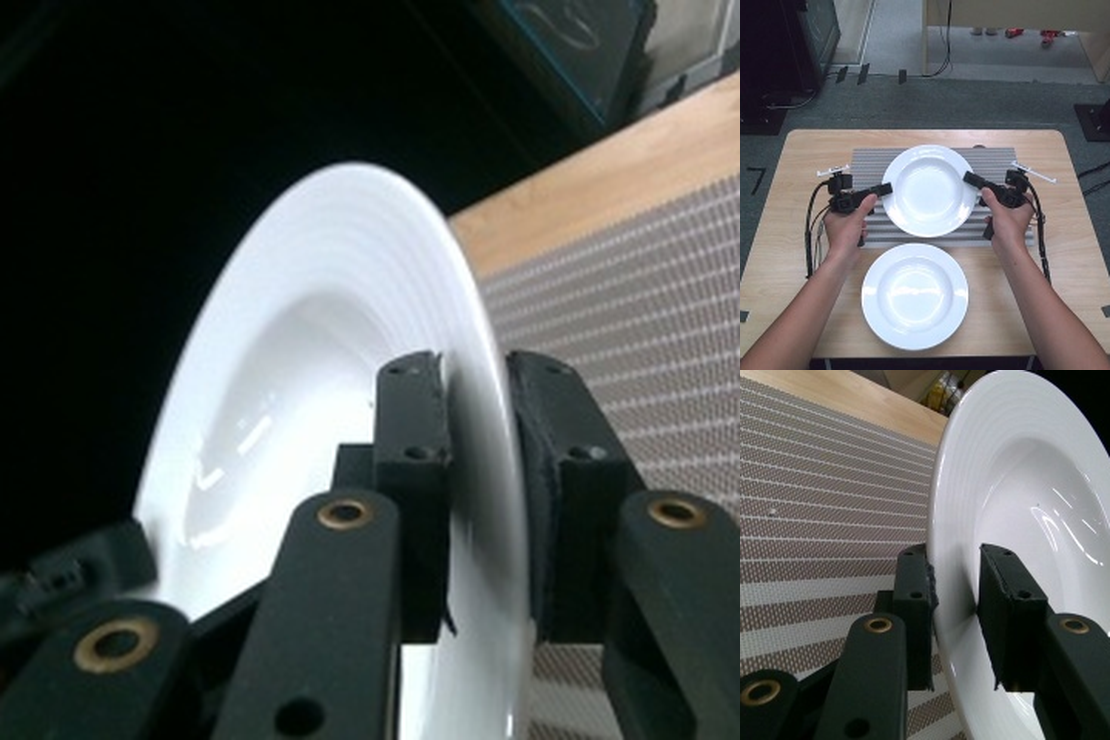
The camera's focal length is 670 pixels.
From the viewpoint of this photo, the plate at <306, 418> is 21.0 centimetres away.
Weighing the spot at pixel <316, 306> against the spot at pixel <242, 155> for camera distance, the nearer is the spot at pixel <316, 306>.
In this image, the depth of the spot at pixel <380, 247> is roughly 14.8 centimetres.
The spot at pixel <658, 220> is at a depth of 27.5 centimetres.
Looking at the spot at pixel <729, 109> and the spot at pixel <278, 103>, what sits nearer the lens is the spot at pixel <729, 109>.
